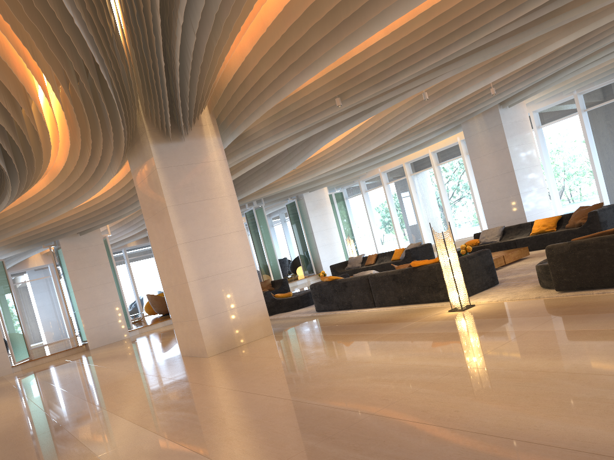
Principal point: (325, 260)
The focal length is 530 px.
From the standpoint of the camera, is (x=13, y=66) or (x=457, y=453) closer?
(x=457, y=453)

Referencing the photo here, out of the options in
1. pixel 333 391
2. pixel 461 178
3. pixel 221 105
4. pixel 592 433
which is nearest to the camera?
pixel 592 433

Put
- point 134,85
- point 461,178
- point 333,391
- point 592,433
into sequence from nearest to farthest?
point 592,433 → point 333,391 → point 134,85 → point 461,178

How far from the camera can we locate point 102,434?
210 inches

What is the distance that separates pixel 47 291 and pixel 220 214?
56.7ft

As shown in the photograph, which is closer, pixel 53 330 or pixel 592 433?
pixel 592 433

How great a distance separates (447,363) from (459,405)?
3.52 feet

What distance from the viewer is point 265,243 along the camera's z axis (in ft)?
69.5

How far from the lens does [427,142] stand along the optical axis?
55.5ft

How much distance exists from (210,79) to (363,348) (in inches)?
165

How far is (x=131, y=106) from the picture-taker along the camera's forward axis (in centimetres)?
796

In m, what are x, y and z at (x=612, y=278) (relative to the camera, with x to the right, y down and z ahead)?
(3.06, 0.19, 5.67)

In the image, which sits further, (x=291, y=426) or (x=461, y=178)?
(x=461, y=178)

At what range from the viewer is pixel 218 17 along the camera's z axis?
18.5 ft

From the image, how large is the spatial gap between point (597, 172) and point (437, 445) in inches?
545

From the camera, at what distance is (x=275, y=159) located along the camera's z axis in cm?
1437

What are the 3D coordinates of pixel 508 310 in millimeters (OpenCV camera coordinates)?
(2096, 573, 6098)

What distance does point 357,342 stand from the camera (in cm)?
654

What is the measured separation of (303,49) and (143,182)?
12.9ft

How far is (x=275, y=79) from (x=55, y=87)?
114 inches

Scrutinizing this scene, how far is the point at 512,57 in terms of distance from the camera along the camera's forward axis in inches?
377

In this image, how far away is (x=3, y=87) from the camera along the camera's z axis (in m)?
6.41

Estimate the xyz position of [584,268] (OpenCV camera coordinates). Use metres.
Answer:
(2.87, 0.09, 5.89)
